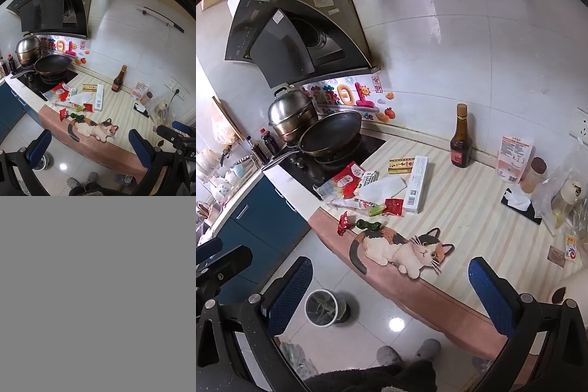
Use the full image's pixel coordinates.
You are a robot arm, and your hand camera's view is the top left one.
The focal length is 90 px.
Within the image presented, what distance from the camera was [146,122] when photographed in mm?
619

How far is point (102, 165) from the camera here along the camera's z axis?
0.579 metres

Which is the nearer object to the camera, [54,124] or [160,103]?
[54,124]

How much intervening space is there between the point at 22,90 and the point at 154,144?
110.1cm

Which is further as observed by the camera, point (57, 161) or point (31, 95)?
point (57, 161)

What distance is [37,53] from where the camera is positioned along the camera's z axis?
694mm

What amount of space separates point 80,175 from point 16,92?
45.73 inches

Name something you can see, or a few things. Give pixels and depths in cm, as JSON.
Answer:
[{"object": "bench", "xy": [127, 105], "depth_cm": 68.5}, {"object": "long white box", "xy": [98, 98], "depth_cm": 61.7}]

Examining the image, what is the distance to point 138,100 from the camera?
731 millimetres

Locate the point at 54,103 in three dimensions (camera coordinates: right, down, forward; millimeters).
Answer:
(-283, 37, 556)

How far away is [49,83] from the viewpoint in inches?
25.94

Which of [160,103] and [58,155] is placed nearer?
[160,103]

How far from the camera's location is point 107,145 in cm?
46.1

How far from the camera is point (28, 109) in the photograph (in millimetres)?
733

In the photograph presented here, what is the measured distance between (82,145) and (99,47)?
678 millimetres

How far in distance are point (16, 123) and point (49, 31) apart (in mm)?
1384

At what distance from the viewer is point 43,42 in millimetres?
785

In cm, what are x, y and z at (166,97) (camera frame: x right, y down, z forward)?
(50.8, -0.9, 54.6)
